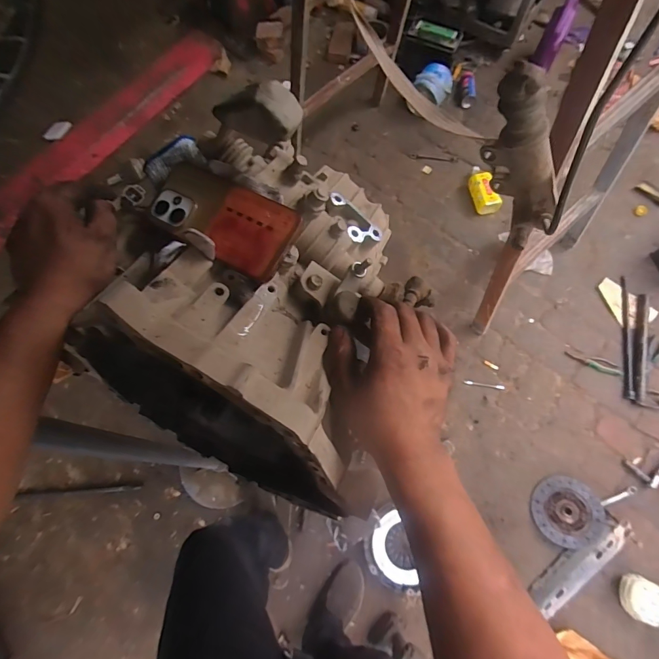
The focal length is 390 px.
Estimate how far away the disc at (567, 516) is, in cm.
126.1
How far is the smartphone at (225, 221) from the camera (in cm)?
38.7
